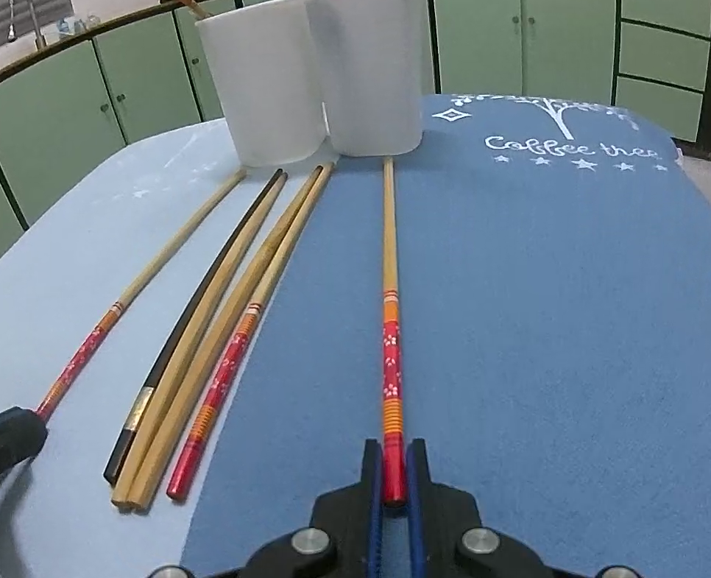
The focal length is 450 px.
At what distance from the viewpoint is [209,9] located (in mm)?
1719

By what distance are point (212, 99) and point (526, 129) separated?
6.263ft

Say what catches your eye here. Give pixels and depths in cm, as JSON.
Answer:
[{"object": "white holder", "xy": [317, 68], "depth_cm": 28.1}, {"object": "blue mat", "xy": [612, 342], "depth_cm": 14.9}]

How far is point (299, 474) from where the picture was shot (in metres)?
0.129

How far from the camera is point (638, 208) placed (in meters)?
0.218

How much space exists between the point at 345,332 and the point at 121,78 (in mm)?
1709

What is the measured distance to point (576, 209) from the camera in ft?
0.731

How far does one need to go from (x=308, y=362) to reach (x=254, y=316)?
3.6 centimetres

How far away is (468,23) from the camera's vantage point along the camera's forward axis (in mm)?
1550

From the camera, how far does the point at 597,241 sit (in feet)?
0.650

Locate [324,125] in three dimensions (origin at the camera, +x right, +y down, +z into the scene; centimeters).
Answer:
(-2.5, -12.6, 33.3)

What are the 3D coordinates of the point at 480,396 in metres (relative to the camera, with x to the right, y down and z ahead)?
(0.041, 0.035, 0.141)

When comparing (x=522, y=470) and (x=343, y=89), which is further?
(x=343, y=89)

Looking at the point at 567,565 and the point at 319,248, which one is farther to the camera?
the point at 319,248

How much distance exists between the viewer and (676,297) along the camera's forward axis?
0.528 ft

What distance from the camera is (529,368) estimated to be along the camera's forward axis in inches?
5.74

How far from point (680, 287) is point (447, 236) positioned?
0.114 metres

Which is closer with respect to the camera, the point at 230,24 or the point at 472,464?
the point at 472,464
